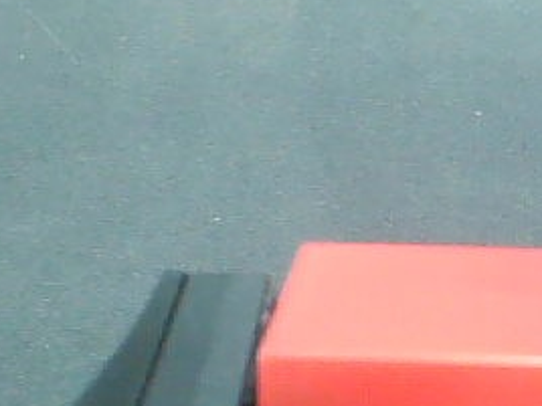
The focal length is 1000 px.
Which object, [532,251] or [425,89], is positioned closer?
[532,251]

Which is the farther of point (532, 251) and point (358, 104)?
point (358, 104)

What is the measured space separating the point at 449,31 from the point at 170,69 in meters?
0.15

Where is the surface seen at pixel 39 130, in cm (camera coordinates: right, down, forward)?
(-10.9, -3.6, 50.0)

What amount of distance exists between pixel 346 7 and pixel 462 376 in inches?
18.15

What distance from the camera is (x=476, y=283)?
0.11 metres

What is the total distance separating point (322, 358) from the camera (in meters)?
0.09

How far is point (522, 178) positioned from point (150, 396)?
14.60 inches

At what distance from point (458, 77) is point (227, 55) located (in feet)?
0.40

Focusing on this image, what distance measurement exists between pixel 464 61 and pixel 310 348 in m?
0.42

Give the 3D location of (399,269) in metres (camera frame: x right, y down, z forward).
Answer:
(0.014, 0.007, 0.112)

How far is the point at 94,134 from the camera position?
495mm

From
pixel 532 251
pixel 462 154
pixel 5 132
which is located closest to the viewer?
pixel 532 251

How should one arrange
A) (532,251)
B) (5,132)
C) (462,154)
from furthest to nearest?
(5,132) → (462,154) → (532,251)

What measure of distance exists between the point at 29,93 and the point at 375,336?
44.7 cm

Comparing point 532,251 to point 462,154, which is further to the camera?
point 462,154

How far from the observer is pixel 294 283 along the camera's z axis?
11.0 cm

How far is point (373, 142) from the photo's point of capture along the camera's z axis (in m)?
0.47

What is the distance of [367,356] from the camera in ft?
0.31

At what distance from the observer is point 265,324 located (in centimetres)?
10.1

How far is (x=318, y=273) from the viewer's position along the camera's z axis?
111 mm

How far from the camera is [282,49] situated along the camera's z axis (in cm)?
52.1

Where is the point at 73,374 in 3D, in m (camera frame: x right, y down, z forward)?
(-0.072, 0.063, 0.405)
